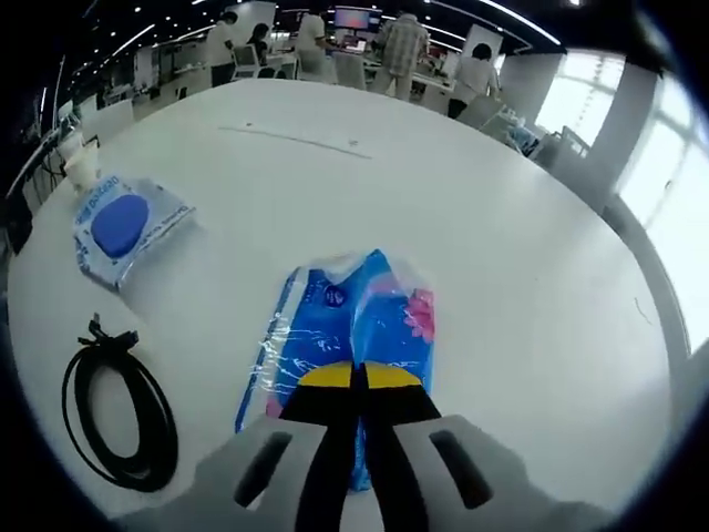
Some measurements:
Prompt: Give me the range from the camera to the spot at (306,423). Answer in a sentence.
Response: The camera is separated from the spot at (306,423) by 2.4 inches.

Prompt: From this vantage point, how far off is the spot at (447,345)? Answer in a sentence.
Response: The depth of the spot at (447,345) is 6.1 inches.

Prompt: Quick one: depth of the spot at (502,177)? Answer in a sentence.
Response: Judging by eye, the spot at (502,177) is 16.2 inches from the camera.

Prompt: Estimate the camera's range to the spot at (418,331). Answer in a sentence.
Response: From the lens, the spot at (418,331) is about 5.4 inches away.

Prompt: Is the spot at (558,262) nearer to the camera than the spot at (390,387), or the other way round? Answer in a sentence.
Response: Looking at the spot at (390,387) and the spot at (558,262), what sits nearer the lens is the spot at (390,387).

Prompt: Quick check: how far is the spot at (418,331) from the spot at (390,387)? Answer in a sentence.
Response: The distance separating the spot at (418,331) and the spot at (390,387) is roughly 2.4 inches.

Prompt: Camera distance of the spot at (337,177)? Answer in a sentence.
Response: Along the camera's viewing axis, the spot at (337,177) is 10.3 inches out.

